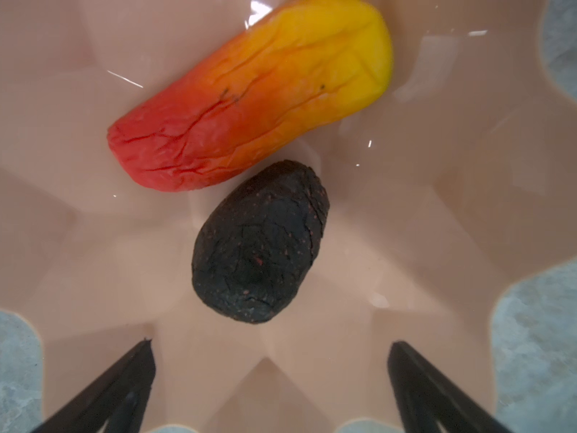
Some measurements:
<question>Where along the depth axis is the dark avocado at (261,244), counting from the camera, in centimetres?</question>
<answer>Approx. 10 centimeters.</answer>
<question>Where along the depth axis is the pink plate at (431,188), counting from the camera, in centimetres?</question>
<answer>Approx. 12 centimeters.</answer>
<question>Where along the depth axis is the red-yellow fruit at (251,101), counting from the camera, in centimetres?</question>
<answer>Approx. 9 centimeters.</answer>
<question>Where along the depth axis is the spot at pixel (397,383), counting from the camera, in centimetres?</question>
<answer>Approx. 9 centimeters.</answer>
<question>Where along the depth axis is the spot at pixel (86,341), counting from the camera, in centimetres?</question>
<answer>Approx. 12 centimeters.</answer>
<question>Where along the depth axis is the spot at pixel (67,227), counting from the camera, in centimetres?</question>
<answer>Approx. 12 centimeters.</answer>
<question>What depth would a depth sensor at the camera report for the spot at pixel (158,352), in centimetres?</question>
<answer>Approx. 13 centimeters.</answer>
